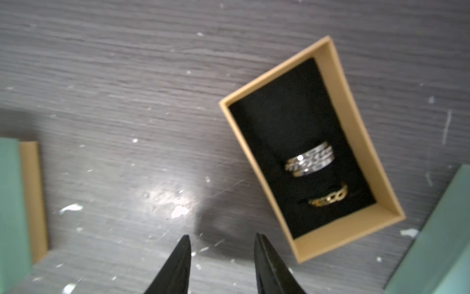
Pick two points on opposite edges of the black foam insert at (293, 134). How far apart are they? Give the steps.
Real span ≈ 8.2 cm
Opposite edges: (270, 82), (332, 221)
Apparent span = sqrt((332 - 270)^2 + (221 - 82)^2) = 152 px
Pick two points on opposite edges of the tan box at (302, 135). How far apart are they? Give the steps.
Real span ≈ 9.4 cm
Opposite edges: (274, 68), (347, 242)
Apparent span = sqrt((347 - 274)^2 + (242 - 68)^2) = 189 px
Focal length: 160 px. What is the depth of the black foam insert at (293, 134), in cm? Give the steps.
Depth = focal length * real span / apparent span = 160 * 8.2 / 152 = 8.6 cm
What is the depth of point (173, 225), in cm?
10.7
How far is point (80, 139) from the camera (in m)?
0.104
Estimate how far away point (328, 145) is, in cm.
9.0
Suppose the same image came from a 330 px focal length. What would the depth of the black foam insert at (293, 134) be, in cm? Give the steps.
Depth = focal length * real span / apparent span = 330 * 8.2 / 152 = 17.8 cm
